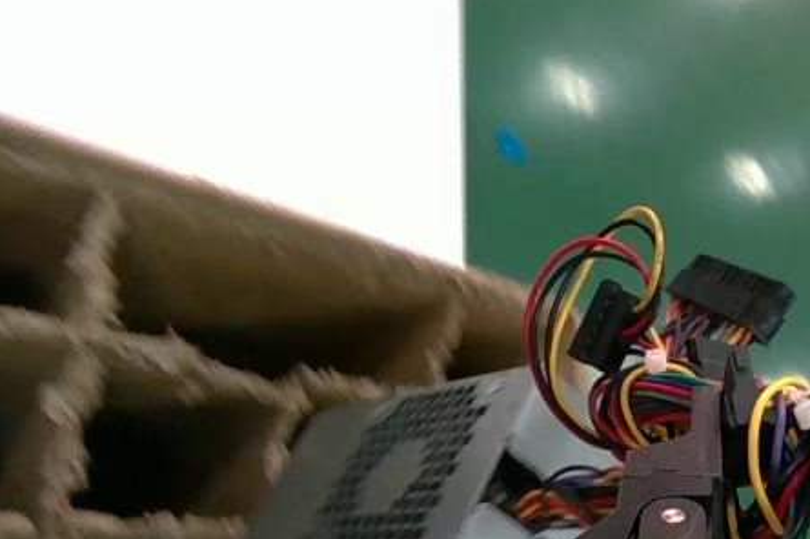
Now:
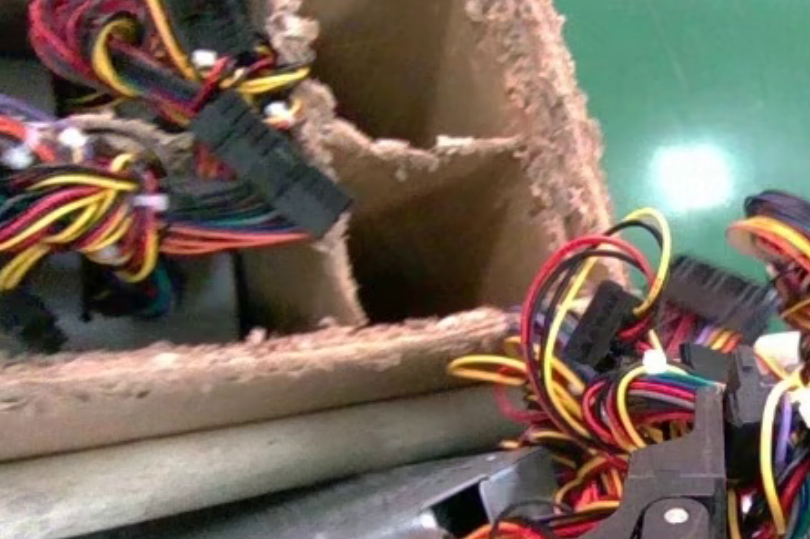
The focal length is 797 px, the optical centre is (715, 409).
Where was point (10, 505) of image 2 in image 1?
out of view
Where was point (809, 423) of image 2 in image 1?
on the gripper
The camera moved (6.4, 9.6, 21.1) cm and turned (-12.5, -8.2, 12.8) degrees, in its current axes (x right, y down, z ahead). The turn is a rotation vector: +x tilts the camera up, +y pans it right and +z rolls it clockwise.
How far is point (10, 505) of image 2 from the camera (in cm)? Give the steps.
In image 1: out of view, so can't triangulate
Depth ≈ 23.6 cm
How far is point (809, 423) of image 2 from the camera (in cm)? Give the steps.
In image 1: it moves with the camera, so can't triangulate
Depth ≈ 14.6 cm
